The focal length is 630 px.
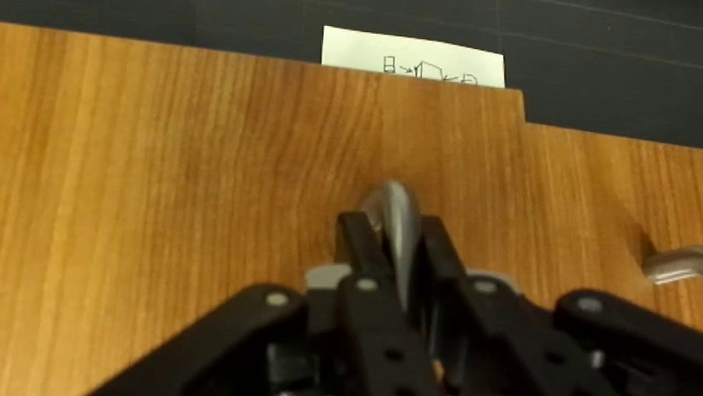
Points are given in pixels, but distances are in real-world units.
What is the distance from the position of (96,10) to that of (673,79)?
585 mm

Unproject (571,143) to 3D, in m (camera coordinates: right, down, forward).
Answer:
(0.081, -0.020, 0.245)

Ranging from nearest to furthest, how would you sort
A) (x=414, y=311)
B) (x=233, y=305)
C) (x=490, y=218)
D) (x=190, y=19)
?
(x=233, y=305) → (x=414, y=311) → (x=490, y=218) → (x=190, y=19)

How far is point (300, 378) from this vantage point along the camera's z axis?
0.120m

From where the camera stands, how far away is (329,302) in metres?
0.130

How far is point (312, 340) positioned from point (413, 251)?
4.8 cm

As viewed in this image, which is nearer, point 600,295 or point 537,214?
point 600,295

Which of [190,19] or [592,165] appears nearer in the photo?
[592,165]

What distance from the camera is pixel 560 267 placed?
226mm

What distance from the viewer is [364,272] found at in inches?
5.33

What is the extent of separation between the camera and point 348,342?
107mm

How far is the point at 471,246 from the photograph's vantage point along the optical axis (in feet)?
0.719

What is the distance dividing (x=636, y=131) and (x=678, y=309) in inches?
18.92

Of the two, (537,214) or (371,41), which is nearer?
(537,214)

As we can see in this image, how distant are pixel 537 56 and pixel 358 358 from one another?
2.031ft

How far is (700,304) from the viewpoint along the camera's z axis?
0.776ft

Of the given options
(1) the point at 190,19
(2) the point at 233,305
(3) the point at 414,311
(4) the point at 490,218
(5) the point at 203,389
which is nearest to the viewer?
(5) the point at 203,389

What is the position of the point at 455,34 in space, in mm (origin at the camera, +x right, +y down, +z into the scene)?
(102, -163, 645)

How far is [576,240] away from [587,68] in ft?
1.627

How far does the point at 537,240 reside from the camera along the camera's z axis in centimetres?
22.8

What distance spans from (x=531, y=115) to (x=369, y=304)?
560 millimetres

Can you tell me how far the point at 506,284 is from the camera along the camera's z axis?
0.133 m

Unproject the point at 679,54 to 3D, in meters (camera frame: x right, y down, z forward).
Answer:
(0.343, -0.151, 0.713)
